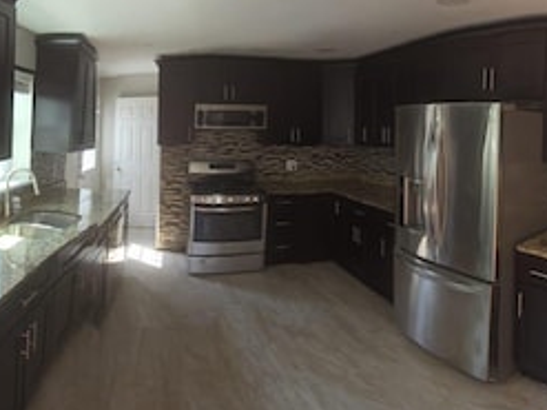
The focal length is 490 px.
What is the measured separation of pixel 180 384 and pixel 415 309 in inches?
61.8

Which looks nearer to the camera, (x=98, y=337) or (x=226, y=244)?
(x=98, y=337)

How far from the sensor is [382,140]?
458 centimetres

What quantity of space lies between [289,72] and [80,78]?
6.89 feet

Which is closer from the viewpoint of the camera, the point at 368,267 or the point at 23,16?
the point at 23,16

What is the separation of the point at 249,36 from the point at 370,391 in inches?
108

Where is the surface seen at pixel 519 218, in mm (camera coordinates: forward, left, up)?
(2929, -1458, -73)

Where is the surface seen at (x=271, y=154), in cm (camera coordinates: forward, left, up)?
(547, 2, 58)

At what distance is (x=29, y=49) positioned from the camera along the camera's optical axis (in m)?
3.83

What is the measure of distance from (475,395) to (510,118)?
155cm

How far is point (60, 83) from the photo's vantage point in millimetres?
3921

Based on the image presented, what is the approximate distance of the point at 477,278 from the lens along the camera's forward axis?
9.50 ft

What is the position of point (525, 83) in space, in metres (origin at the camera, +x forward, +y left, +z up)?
(3.09, -1.60, 0.78)

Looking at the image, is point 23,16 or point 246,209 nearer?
point 23,16

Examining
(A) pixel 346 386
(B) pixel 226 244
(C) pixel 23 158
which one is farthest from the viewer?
(B) pixel 226 244

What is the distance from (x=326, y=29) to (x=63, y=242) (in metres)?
2.32

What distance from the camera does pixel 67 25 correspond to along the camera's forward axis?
3.46m

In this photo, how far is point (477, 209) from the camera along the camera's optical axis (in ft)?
9.27

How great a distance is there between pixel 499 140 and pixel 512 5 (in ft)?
2.65

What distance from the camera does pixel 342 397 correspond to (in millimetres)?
2749

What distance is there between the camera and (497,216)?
275cm

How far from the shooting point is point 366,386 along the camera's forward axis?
113 inches

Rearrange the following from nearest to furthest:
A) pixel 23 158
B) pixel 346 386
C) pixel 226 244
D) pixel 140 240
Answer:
1. pixel 346 386
2. pixel 23 158
3. pixel 226 244
4. pixel 140 240
